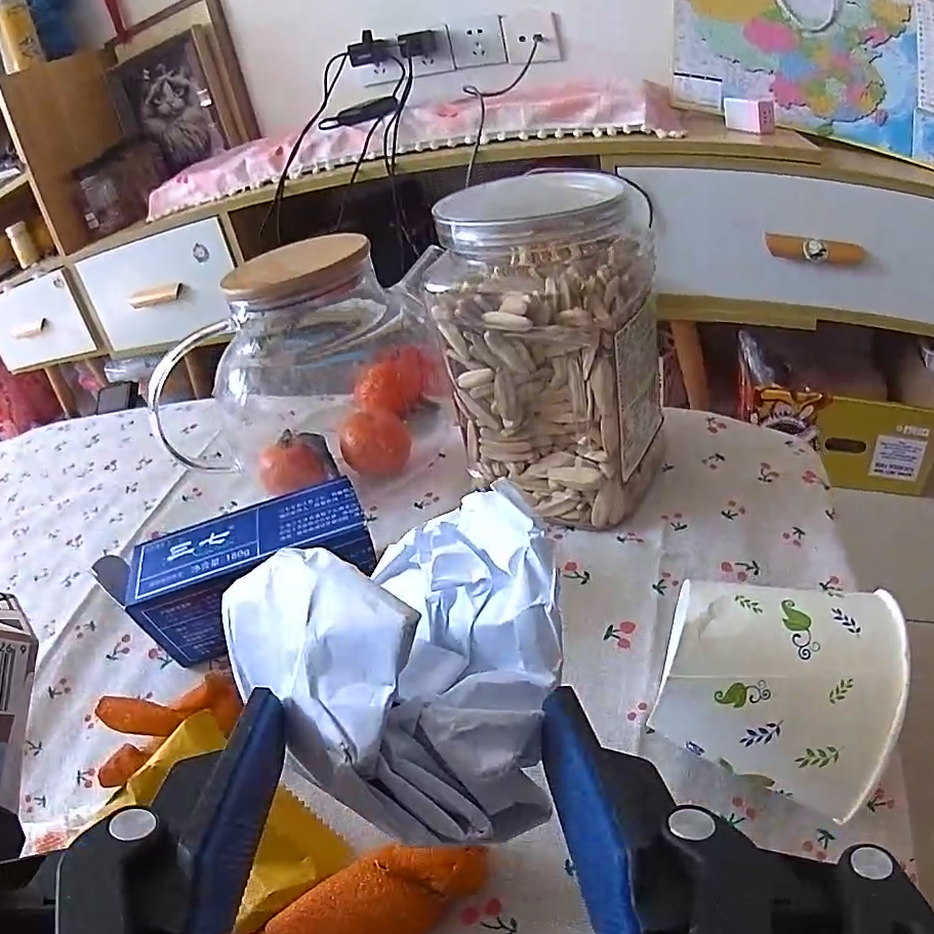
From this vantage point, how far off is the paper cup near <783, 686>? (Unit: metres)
I'd say 0.167m.
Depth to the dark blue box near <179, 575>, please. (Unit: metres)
Maybe 0.252m.
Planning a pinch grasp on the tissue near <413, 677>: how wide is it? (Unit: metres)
Around 0.052m, I'd say.
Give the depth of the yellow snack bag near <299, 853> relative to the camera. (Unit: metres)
It's 0.194m away.
